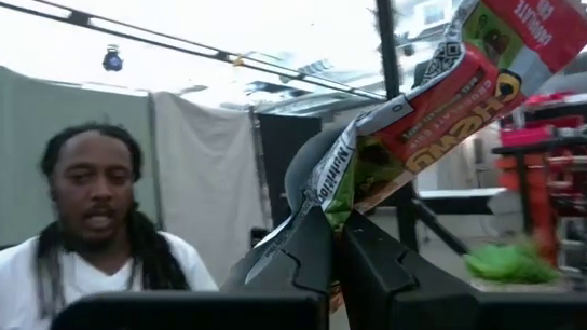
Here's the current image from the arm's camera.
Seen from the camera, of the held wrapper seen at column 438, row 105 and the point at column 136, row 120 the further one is the point at column 136, row 120.
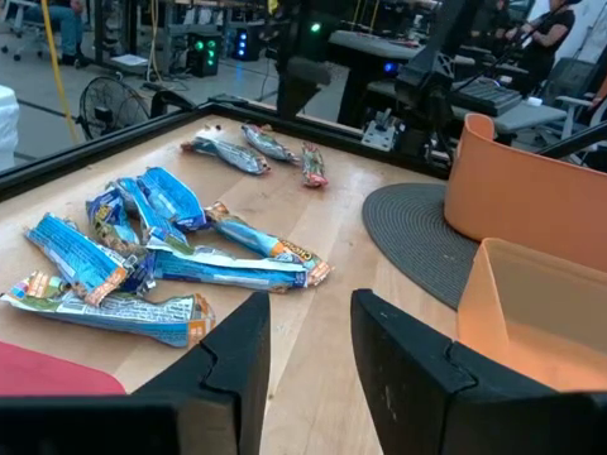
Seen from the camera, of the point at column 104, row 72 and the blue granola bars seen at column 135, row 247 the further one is the point at column 104, row 72.
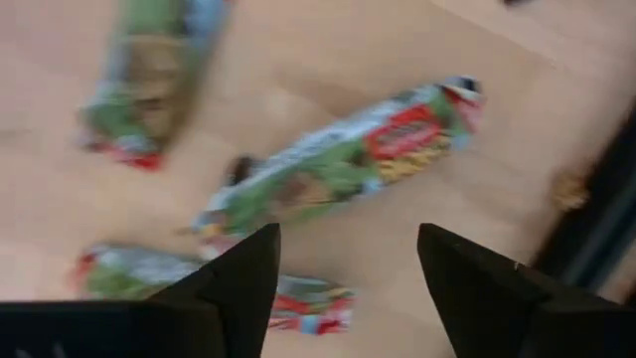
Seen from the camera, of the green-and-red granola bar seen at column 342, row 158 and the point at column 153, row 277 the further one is the point at column 153, row 277.
